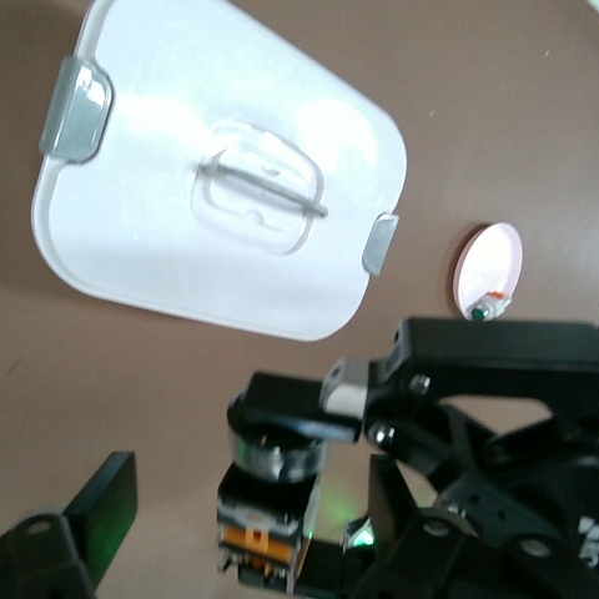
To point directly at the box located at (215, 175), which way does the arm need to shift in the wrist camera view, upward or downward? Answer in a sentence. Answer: That's a move up.
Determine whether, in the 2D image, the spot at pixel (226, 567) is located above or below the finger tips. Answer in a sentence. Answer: The spot at pixel (226, 567) appears below the finger tips in the 2D image.
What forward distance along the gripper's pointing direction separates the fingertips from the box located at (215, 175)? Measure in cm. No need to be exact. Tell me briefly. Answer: The box located at (215, 175): 23 cm.
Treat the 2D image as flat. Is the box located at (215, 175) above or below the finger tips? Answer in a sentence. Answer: In the 2D image, the box located at (215, 175) is above the finger tips.
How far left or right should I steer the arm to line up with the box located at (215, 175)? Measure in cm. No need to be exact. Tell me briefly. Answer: Maybe 4 cm to the left.
